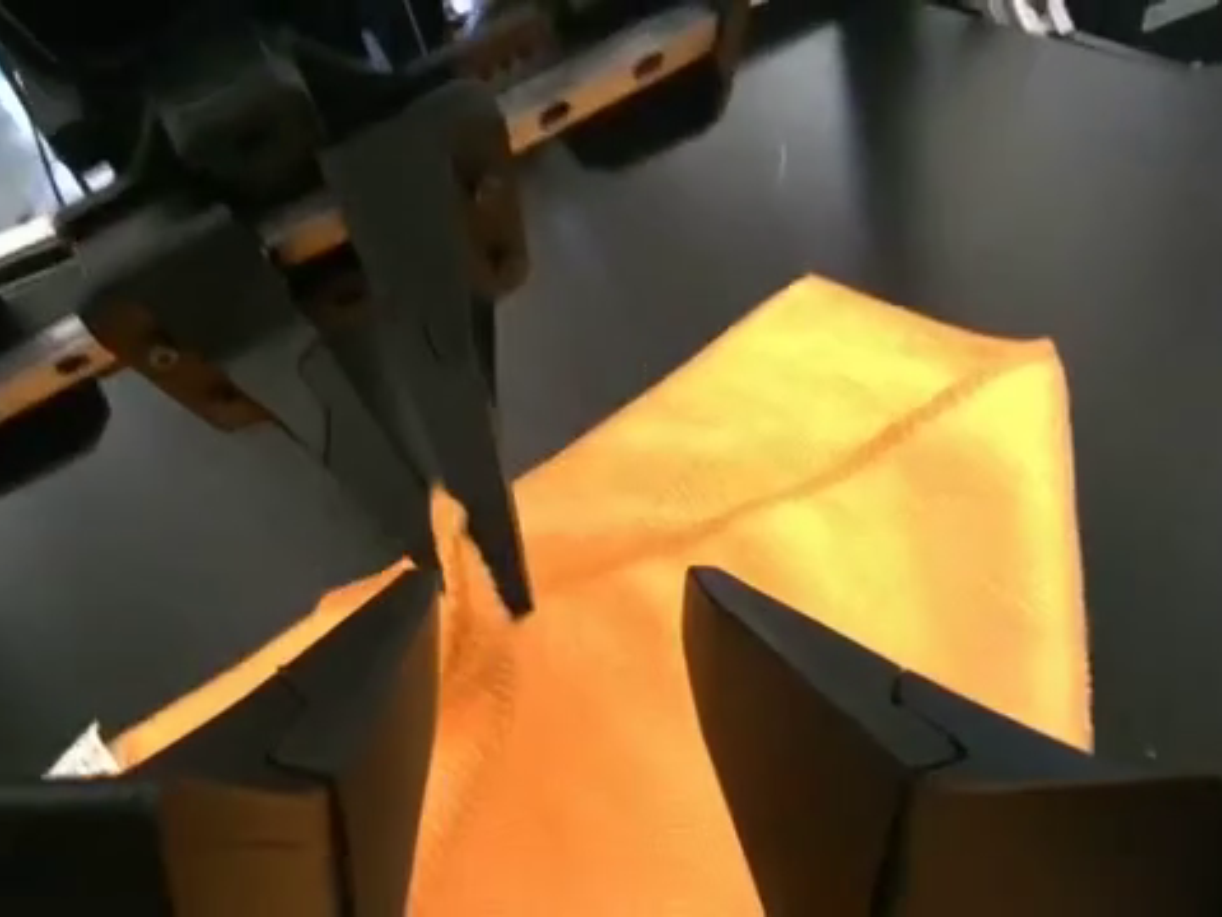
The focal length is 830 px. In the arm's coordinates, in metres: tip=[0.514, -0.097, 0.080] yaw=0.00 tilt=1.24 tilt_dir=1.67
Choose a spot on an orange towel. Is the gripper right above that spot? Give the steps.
Orange towel: pixel (836, 462)
Going straight down, the gripper lands at: (648, 836)
Gap right in the image ≈ 0.056 m
Gap up in the image ≈ 0.075 m
Image right, in the arm's axes = (cos(yaw), sin(yaw)) = (cos(0.00), sin(0.00)) = (1.000, 0.000)
Image up, in the arm's axes = (-sin(yaw), cos(yaw)) = (0.000, 1.000)
Move = gap right × image right + gap up × image up = 0.056 × (1.000, 0.000) + 0.075 × (0.000, 1.000) = (0.056, 0.075) m
Goal = tip + move = (0.514, -0.097) + (0.056, 0.075) = (0.570, -0.022) m
Distance to move = √(0.056² + 0.075²) = 0.094 m
Lined up (within 0.02 m)? 0.094 ≥ 0.02, so no
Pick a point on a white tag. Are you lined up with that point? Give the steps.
White tag: pixel (90, 750)
Going straight down, the gripper lands at: (648, 836)
Gap right in the image ≈ -0.143 m
Gap up in the image ≈ 0.045 m
Image right, in the arm's axes = (cos(yaw), sin(yaw)) = (cos(0.00), sin(0.00)) = (1.000, 0.000)
Image up, in the arm's axes = (-sin(yaw), cos(yaw)) = (0.000, 1.000)
Move = gap right × image right + gap up × image up = -0.143 × (1.000, 0.000) + 0.045 × (0.000, 1.000) = (-0.143, 0.045) m
Goal = tip + move = (0.514, -0.097) + (-0.143, 0.045) = (0.371, -0.052) m
Distance to move = √((-0.143)² + 0.045²) = 0.150 m
Lined up (within 0.02 m)? 0.150 ≥ 0.02, so no
